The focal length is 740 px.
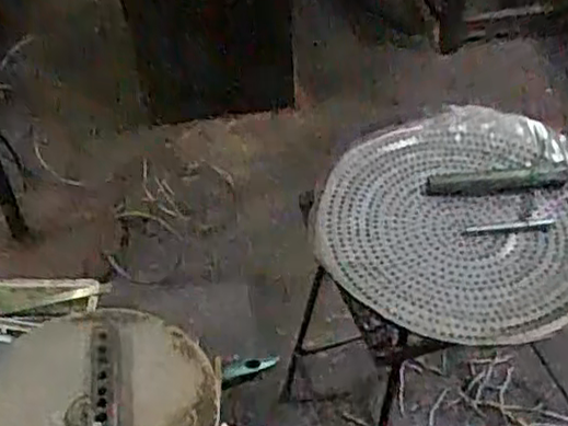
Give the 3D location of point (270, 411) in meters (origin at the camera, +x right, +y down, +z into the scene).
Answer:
(-0.027, 0.414, 1.566)

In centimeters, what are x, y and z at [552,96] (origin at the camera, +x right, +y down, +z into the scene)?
(66.9, -28.9, 183.8)

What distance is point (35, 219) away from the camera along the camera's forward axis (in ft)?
6.015

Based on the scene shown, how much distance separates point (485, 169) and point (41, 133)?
41.17 inches

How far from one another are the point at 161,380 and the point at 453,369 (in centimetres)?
103.6

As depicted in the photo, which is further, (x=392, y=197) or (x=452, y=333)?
(x=392, y=197)

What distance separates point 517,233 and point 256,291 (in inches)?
37.87

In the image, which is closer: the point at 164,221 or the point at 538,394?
the point at 538,394

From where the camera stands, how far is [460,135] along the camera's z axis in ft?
3.409

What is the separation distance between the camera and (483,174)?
3.278 ft

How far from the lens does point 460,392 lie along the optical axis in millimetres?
1488

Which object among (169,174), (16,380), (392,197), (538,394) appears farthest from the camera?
(169,174)

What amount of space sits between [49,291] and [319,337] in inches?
33.03

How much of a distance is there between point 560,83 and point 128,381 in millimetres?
1565

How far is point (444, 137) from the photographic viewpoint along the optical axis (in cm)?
103.9

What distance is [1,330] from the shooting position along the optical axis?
2.473ft

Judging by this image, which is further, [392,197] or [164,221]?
[164,221]

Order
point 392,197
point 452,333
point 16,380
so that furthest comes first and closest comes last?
point 392,197, point 452,333, point 16,380

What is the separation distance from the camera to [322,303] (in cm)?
148.4

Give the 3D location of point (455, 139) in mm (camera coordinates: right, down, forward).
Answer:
(241, -103, 1036)

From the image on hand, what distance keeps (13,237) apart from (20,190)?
0.169 m

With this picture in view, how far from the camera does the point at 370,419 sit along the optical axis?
1568 millimetres

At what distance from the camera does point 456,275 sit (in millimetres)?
888
